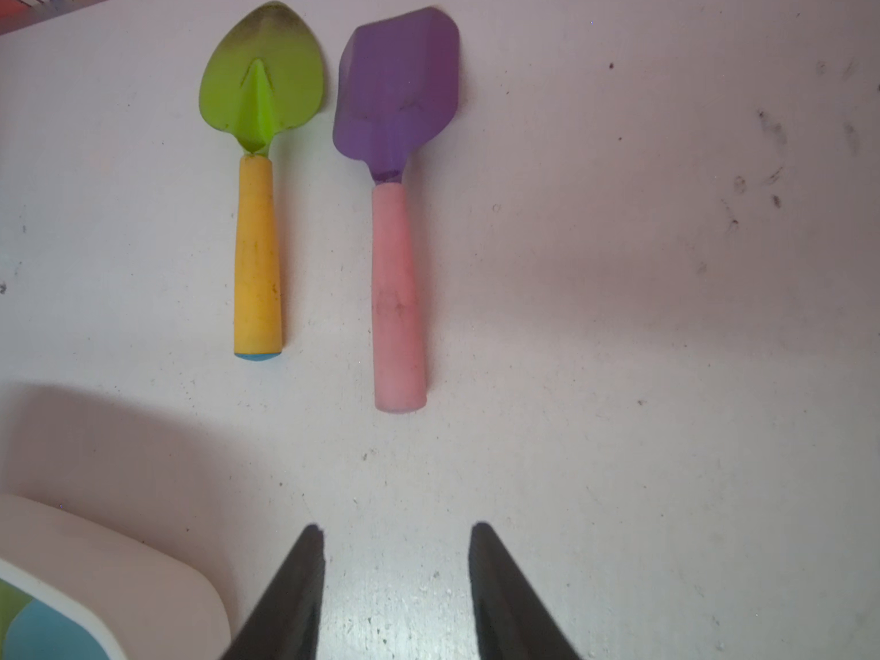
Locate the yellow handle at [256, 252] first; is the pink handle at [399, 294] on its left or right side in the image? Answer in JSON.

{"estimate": "right"}

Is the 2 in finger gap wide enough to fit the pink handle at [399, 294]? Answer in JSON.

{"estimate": true}

